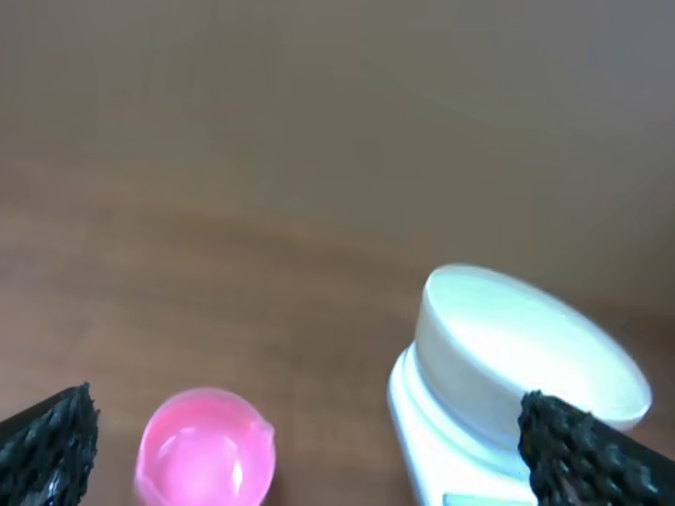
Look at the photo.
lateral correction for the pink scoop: Left.
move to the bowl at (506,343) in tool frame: Right 169 mm, down 179 mm, forward 261 mm.
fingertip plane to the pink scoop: 121 mm.
